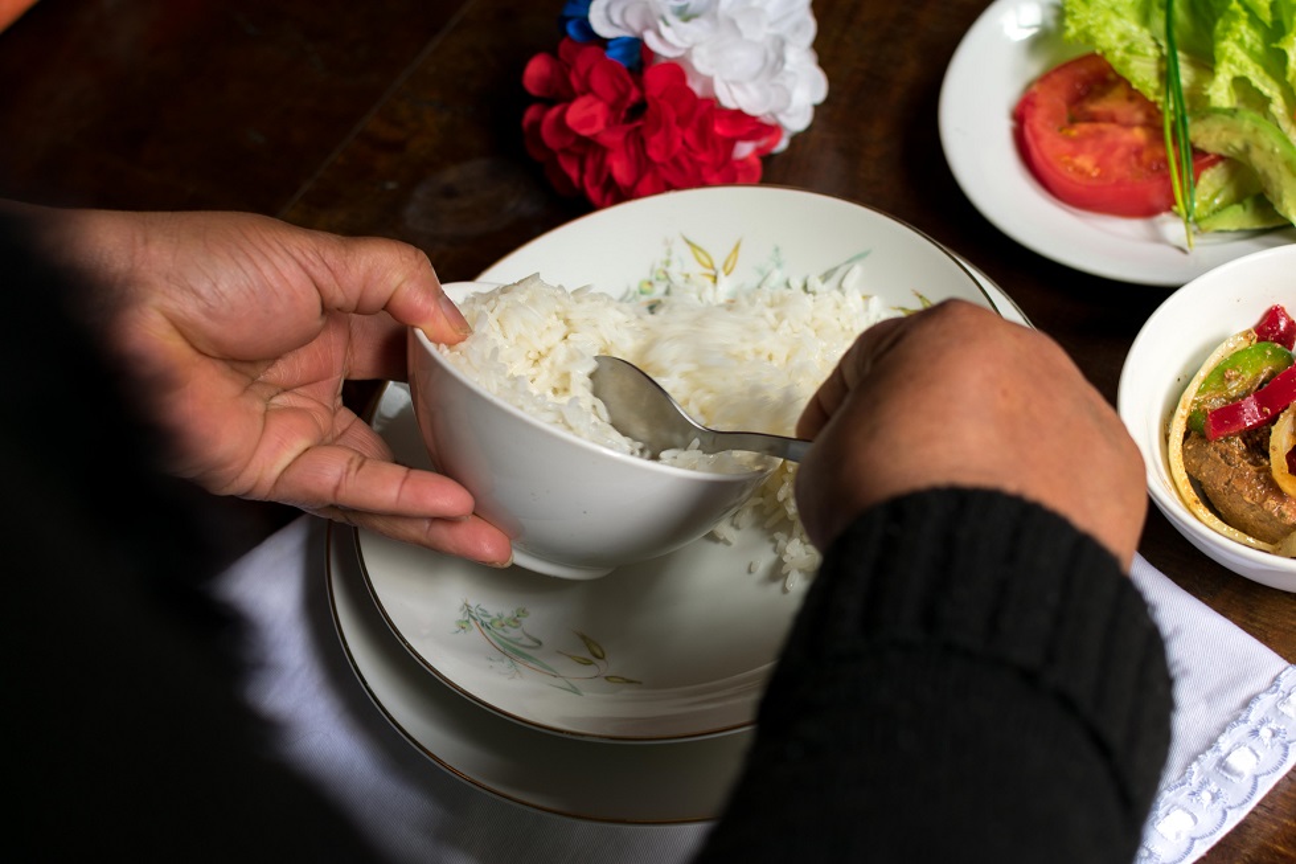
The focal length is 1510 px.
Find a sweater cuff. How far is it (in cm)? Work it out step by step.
Position in the image: (995, 615)
Edges: (824, 556), (1169, 679)
Size in pixels = √((1169 − 824)² + (679 − 556)²) = 366 px
Physical size ≈ 9.9 cm
Distance = focal length × physical size ÷ size in pixels = 1510 × 9.9 ÷ 366 = 40.8 cm
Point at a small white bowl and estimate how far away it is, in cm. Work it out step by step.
Position in the image: (560, 475)
Edges: (411, 396), (692, 541)
Size in pixels = √((692 − 411)² + (541 − 396)²) = 316 px
Physical size ≈ 11.2 cm
Distance = focal length × physical size ÷ size in pixels = 1510 × 11.2 ÷ 316 = 53.5 cm
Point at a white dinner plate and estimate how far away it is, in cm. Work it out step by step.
Position in the image: (503, 737)
Edges: (333, 615), (730, 785)
Size in pixels = √((730 − 333)² + (785 − 615)²) = 432 px
Physical size ≈ 15.8 cm
Distance = focal length × physical size ÷ size in pixels = 1510 × 15.8 ÷ 432 = 55.2 cm
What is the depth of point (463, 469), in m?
0.555
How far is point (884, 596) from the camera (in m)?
0.407
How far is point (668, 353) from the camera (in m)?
0.617
